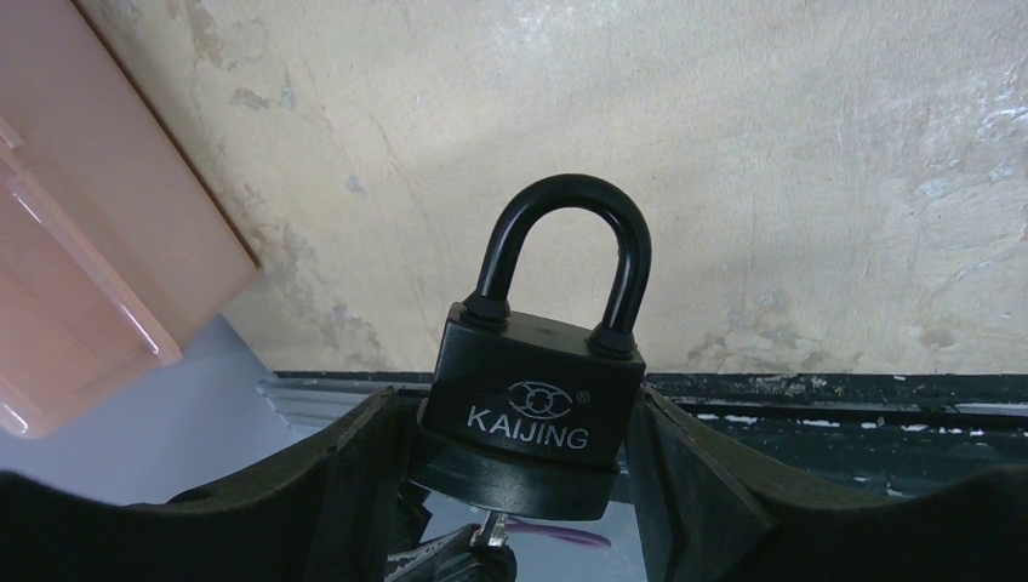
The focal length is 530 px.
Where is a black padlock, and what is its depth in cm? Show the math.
Location: (537, 381)
Endpoints: (501, 510), (588, 176)
Size in the image = sqrt((588 - 501)^2 + (510 - 176)^2) = 345 px
Physical size: about 8.6 cm
Distance from the camera = focal length * physical size / size in the image = 530 * 8.6 / 345 = 13.2 cm
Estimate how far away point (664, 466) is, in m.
0.108
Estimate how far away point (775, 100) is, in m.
0.221
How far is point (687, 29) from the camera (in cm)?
22.0
